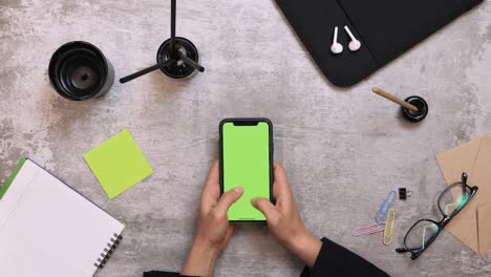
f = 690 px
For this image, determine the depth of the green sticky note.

1.025 m

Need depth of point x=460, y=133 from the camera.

1.011 m

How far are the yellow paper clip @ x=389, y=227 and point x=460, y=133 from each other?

0.170 m

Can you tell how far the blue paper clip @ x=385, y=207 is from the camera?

1.015 m

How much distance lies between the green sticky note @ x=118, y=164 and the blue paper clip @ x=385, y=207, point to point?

0.398 m

